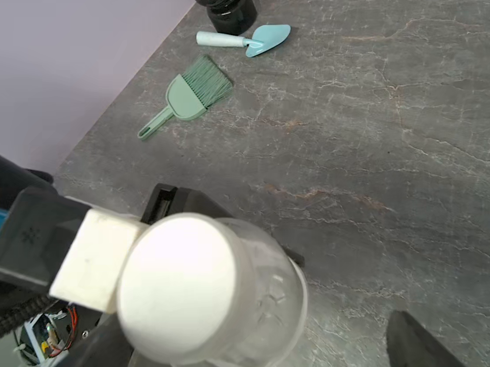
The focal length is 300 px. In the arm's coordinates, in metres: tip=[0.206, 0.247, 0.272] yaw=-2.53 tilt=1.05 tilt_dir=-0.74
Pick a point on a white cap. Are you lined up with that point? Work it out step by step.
White cap: pixel (179, 285)
Where the gripper would land, going straight down: (291, 337)
Gap right in the picture ~ -0.017 m
Gap up in the picture ~ 0.011 m
Picture right, in the arm's axes = (cos(yaw), sin(yaw)) = (cos(-2.53), sin(-2.53)) = (-0.819, -0.574)
Picture up, in the arm's axes = (-sin(yaw), cos(yaw)) = (0.574, -0.819)
Move = gap right * picture right + gap up * picture up = -0.017 * (-0.819, -0.574) + 0.011 * (0.574, -0.819) = (0.020, 0.001) m
New position = tip + move = (0.206, 0.247) + (0.020, 0.001) = (0.226, 0.248) m
Length of the move = sqrt(0.020**2 + 0.001**2) = 0.02002 m
Lined up (within 0.02 m)? 0.02002 >= 0.02, so no
